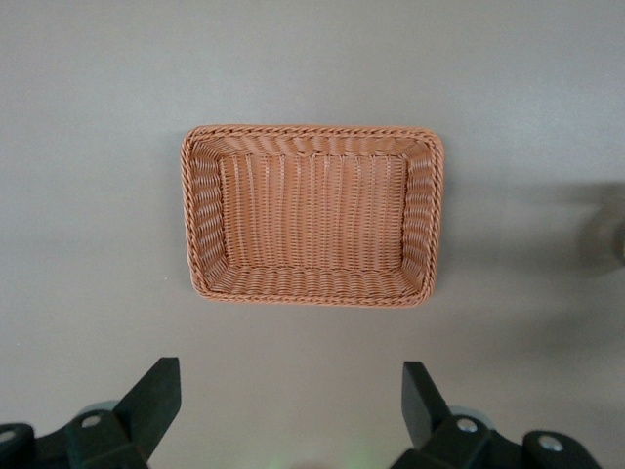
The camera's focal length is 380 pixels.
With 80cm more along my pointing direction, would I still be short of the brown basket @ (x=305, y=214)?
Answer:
Nope
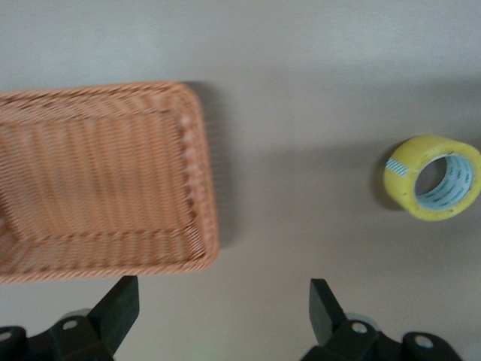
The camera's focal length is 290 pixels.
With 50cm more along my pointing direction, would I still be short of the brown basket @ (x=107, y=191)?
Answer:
Nope
